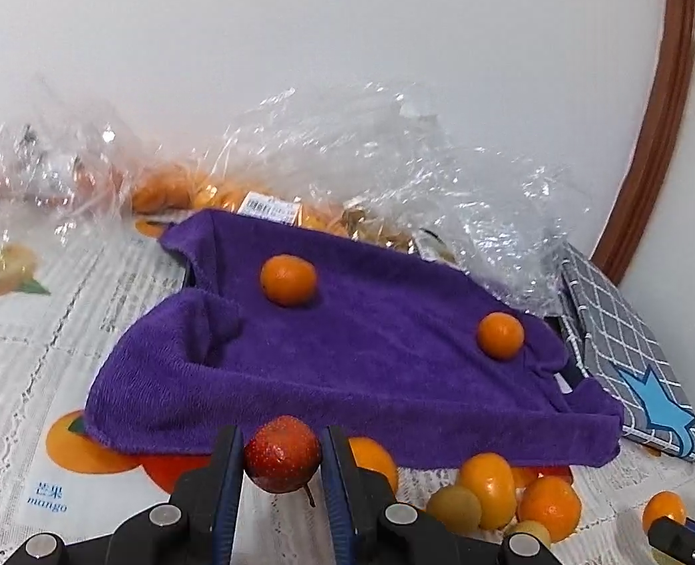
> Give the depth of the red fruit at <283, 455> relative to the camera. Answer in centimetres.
10.2
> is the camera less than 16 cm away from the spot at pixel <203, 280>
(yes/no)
no
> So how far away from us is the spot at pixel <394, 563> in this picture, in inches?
2.7
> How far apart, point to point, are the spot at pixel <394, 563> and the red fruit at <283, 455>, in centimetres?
4.5
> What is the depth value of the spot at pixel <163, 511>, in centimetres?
6.9
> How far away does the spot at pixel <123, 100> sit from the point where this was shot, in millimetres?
411
